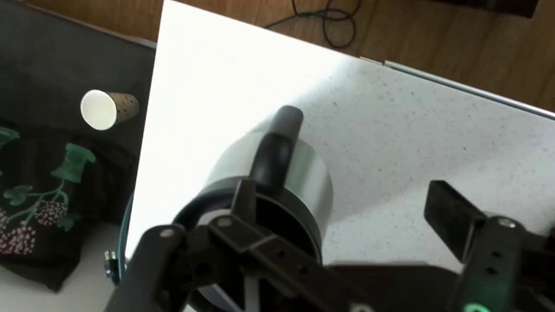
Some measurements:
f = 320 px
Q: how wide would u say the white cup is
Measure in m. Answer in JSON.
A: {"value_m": 0.085}
